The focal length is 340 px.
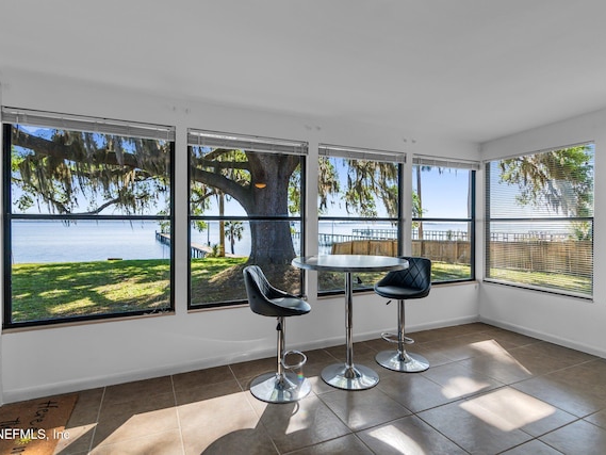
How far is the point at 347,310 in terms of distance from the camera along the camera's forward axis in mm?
2951

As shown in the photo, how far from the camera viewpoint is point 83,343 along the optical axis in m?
2.72

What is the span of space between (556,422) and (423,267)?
1.49 metres

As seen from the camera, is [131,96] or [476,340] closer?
[131,96]

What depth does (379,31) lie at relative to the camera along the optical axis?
202 cm

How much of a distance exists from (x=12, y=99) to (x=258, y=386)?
2916mm

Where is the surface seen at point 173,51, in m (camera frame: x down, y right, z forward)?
(-1.16, -0.86, 2.22)

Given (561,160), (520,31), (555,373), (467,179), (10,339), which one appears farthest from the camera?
(467,179)

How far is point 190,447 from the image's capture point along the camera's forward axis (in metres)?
2.01

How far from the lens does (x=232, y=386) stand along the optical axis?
278cm

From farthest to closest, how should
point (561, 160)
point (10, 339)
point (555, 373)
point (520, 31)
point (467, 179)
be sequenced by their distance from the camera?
1. point (467, 179)
2. point (561, 160)
3. point (555, 373)
4. point (10, 339)
5. point (520, 31)

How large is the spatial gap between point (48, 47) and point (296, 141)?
2.13 meters

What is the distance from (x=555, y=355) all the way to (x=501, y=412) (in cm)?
158

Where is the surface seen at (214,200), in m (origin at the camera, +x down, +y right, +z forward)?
(-0.26, -0.87, 3.31)

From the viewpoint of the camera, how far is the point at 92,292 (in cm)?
288

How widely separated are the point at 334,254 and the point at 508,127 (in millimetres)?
2487

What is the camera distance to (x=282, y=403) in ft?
8.23

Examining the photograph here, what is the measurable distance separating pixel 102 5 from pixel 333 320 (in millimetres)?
3259

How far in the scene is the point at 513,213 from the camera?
4.33 m

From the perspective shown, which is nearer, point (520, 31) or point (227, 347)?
point (520, 31)

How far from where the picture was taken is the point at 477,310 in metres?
4.72

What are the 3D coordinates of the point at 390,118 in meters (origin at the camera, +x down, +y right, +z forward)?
(-1.17, 0.94, 3.70)
